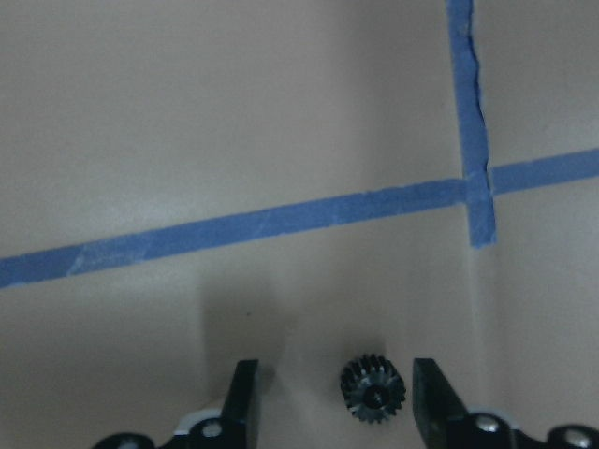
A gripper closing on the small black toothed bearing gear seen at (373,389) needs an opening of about 0.021 meters.
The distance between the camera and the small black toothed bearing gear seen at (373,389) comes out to 0.152 meters.
